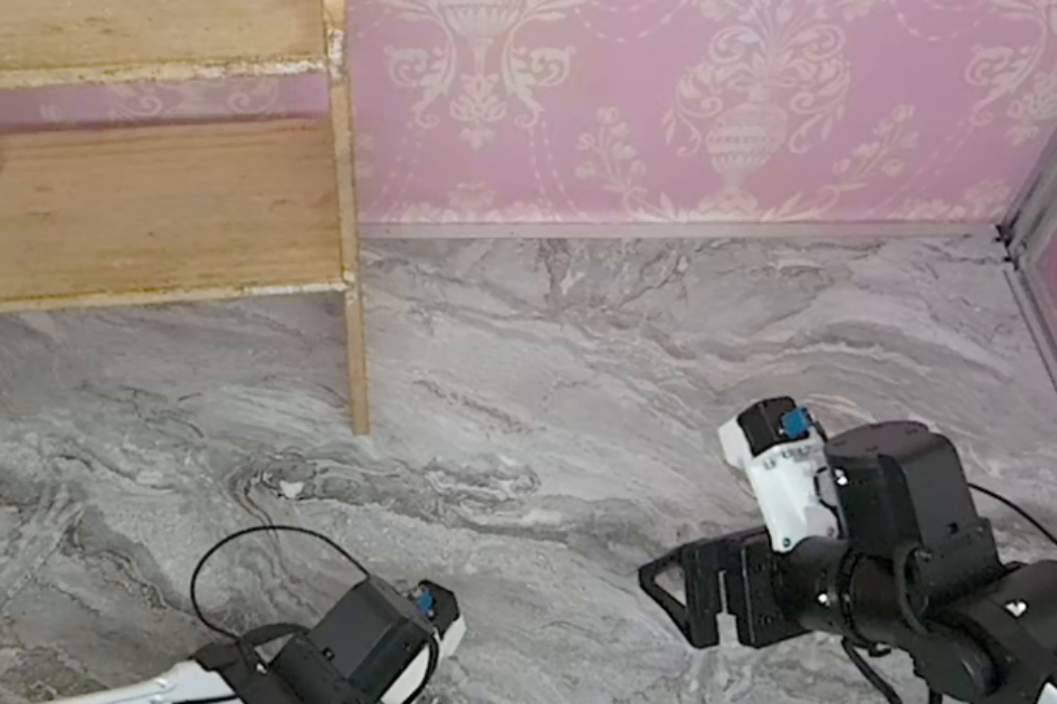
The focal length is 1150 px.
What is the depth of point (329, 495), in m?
1.03
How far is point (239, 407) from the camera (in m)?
1.09
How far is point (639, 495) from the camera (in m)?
1.03
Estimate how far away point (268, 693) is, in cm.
64.4
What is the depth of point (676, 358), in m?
1.13
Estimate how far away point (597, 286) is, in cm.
119.1
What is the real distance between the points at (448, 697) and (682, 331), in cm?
45.3
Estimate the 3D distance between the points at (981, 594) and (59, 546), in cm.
72.7
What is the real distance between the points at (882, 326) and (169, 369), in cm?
71.3
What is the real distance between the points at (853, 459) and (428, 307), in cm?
60.3
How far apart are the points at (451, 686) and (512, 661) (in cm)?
5.3
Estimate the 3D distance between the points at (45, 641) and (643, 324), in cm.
63.0
